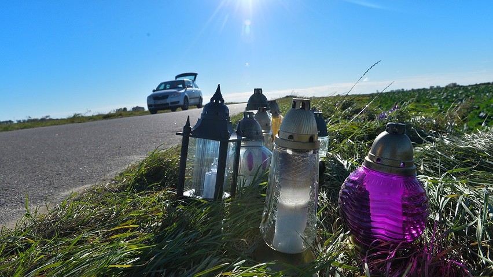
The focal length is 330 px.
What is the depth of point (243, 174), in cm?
90.7
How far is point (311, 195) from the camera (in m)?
0.601
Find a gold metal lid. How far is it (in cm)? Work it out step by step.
Position in the image: (392, 152)
Endpoints: (390, 173), (393, 122)
Span in the image = √((393 - 390)² + (173 - 122)²) = 51 px
Physical span ≈ 8.9 cm
Depth = focal length × physical span / span in the image = 330 × 8.9 / 51 = 57.6 cm
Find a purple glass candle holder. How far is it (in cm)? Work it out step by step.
Position in the image: (386, 193)
Endpoints: (380, 239), (394, 124)
Span in the image = √((394 - 380)² + (239 - 124)²) = 116 px
Physical span ≈ 20.9 cm
Depth = focal length × physical span / span in the image = 330 × 20.9 / 116 = 59.5 cm
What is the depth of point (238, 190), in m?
0.853
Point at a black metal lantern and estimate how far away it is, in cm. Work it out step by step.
Position in the image: (209, 154)
Endpoints: (204, 198), (218, 85)
Span in the image = √((218 - 204)² + (198 - 85)²) = 114 px
Physical span ≈ 28.6 cm
Depth = focal length × physical span / span in the image = 330 × 28.6 / 114 = 82.8 cm
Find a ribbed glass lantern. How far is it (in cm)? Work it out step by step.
Position in the image: (293, 183)
Endpoints: (286, 252), (301, 99)
Span in the image = √((301 - 286)² + (252 - 99)²) = 154 px
Physical span ≈ 27.8 cm
Depth = focal length × physical span / span in the image = 330 × 27.8 / 154 = 59.6 cm
